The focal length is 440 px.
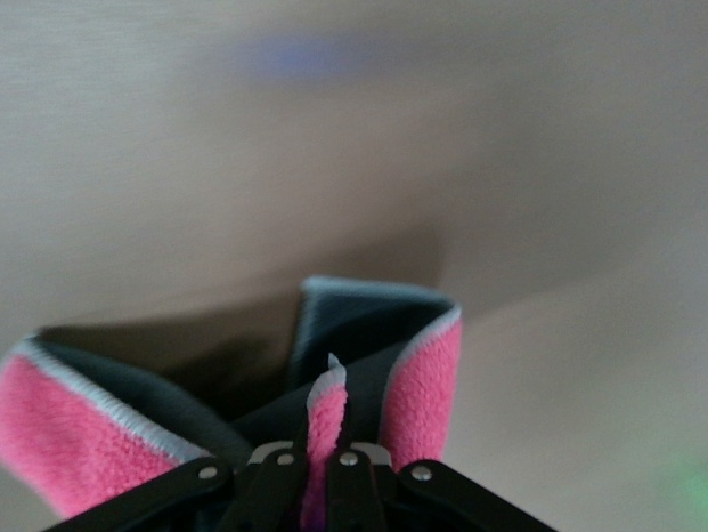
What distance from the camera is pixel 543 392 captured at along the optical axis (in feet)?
0.830

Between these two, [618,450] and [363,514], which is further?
[618,450]

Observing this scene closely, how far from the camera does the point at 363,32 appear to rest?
0.155 m

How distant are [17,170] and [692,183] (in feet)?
0.931

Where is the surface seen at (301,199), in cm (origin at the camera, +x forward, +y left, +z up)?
(18.1, 2.1, 2.7)

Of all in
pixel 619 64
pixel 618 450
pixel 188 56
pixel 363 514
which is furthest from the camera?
pixel 618 450

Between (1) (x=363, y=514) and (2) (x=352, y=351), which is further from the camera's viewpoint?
(2) (x=352, y=351)

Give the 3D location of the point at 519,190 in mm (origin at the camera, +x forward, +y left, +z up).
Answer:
(192, -72, 33)

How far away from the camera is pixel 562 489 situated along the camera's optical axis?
300mm

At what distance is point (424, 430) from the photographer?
145 millimetres

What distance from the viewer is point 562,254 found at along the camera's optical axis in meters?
0.210

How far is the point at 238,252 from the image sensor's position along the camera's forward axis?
18.7cm

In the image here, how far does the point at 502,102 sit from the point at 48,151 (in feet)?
0.562

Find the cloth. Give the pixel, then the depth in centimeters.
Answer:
(425, 383), 15.3 centimeters

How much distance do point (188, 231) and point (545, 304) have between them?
174mm

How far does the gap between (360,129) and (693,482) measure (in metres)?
0.357

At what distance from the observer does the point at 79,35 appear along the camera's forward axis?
145 millimetres

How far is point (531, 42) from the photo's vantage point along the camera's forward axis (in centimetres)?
16.4
